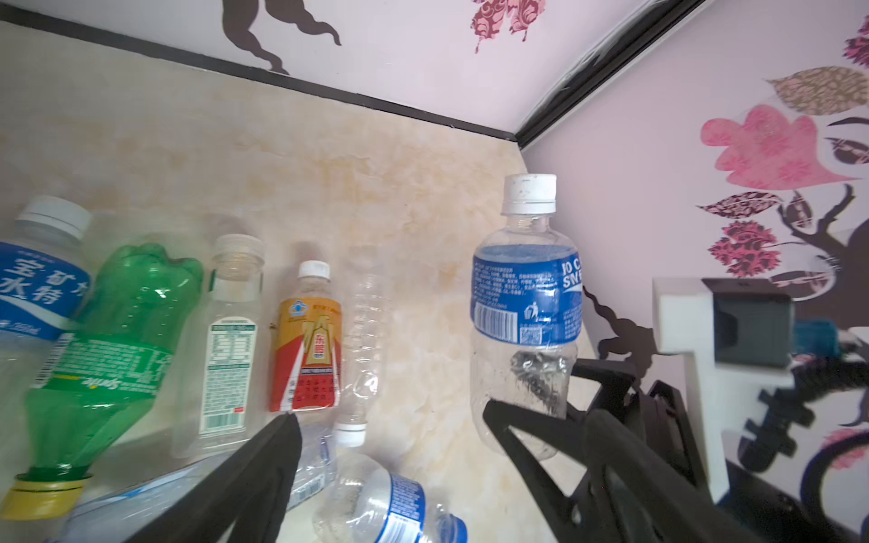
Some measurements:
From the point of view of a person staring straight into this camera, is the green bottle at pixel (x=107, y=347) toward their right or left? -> right
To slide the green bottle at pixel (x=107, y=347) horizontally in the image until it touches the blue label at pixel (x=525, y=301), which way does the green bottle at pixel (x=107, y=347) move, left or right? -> right
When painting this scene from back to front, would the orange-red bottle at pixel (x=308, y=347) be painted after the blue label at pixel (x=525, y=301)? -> no
